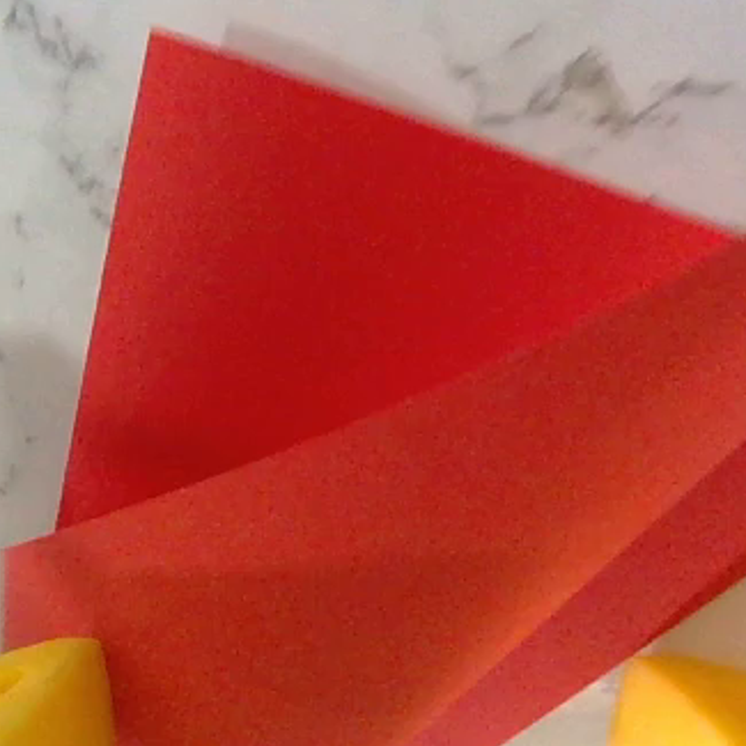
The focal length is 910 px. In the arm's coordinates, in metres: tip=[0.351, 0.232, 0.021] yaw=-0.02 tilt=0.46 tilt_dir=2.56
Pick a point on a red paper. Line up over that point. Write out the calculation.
Red paper: pixel (338, 425)
Going straight down, the gripper lands at: (372, 691)
Gap right in the image ≈ -0.006 m
Gap up in the image ≈ 0.027 m
Image right, in the arm's axes = (cos(yaw), sin(yaw)) = (cos(-0.02), sin(-0.02)) = (1.000, -0.020)
Image up, in the arm's axes = (-sin(yaw), cos(yaw)) = (0.020, 1.000)
Move = gap right × image right + gap up × image up = -0.006 × (1.000, -0.020) + 0.027 × (0.020, 1.000) = (-0.005, 0.027) m
Target = tip + move = (0.351, 0.232) + (-0.005, 0.027) = (0.346, 0.259) m
Distance to move = √((-0.005)² + 0.027²) = 0.027 m
Lined up to begin with (within 0.02 m)? 0.027 ≥ 0.02, so no
